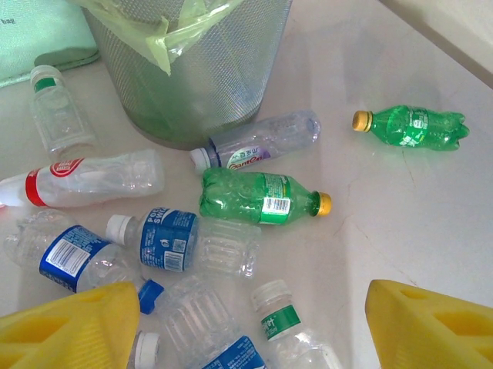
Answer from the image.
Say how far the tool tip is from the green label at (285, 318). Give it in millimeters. about 221 mm
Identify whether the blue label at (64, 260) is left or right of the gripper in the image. left
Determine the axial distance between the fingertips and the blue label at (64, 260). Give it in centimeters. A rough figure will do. about 15 cm
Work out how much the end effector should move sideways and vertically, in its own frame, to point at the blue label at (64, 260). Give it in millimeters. left: 173 mm and down: 114 mm
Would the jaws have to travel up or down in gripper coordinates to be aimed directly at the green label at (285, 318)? down
